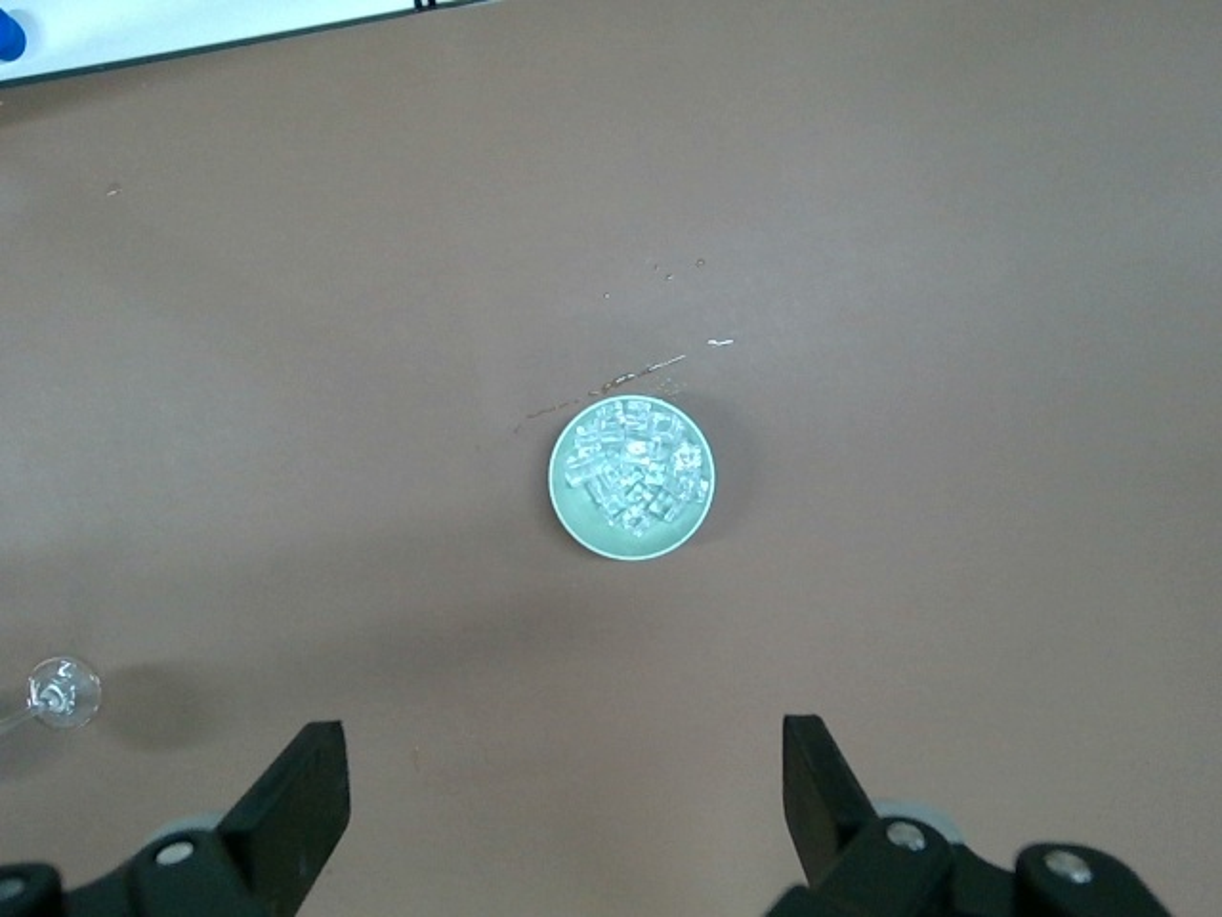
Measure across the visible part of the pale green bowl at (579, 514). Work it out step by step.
True size ≈ 13.6 cm
Edge pixels: (548, 478), (715, 478)
Size in the image = 715 − 548 = 167 px
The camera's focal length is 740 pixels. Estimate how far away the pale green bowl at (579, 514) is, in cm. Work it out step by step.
Depth = focal length × true size / size in the image = 740 × 13.6 / 167 = 60.3 cm
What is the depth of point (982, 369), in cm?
63.4
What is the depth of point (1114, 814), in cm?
66.4
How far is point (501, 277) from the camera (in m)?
0.64
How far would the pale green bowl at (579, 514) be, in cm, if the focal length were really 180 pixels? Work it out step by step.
Depth = focal length × true size / size in the image = 180 × 13.6 / 167 = 14.7 cm
